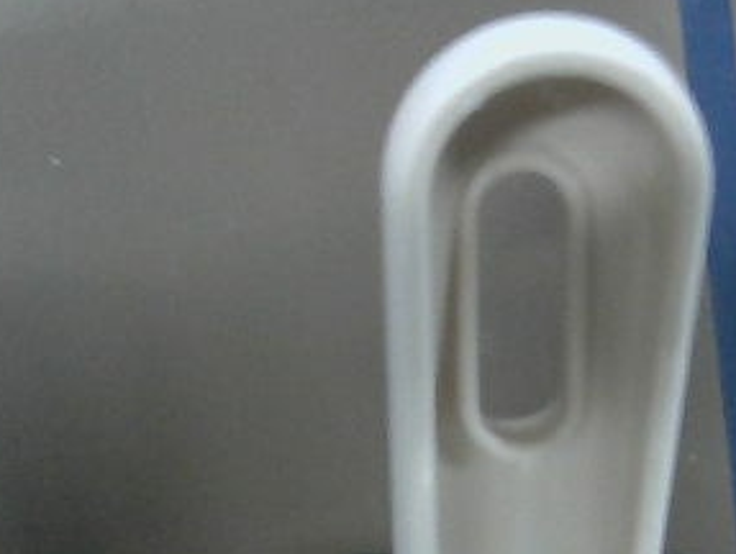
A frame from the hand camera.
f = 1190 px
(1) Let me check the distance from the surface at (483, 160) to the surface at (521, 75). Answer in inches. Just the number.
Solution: 0.6
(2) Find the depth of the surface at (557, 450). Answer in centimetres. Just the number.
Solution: 14.8
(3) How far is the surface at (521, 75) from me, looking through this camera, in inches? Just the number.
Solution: 4.7
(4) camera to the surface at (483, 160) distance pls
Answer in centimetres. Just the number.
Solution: 13.4
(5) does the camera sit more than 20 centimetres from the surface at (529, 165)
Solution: no
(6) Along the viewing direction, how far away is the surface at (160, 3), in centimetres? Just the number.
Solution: 21.0
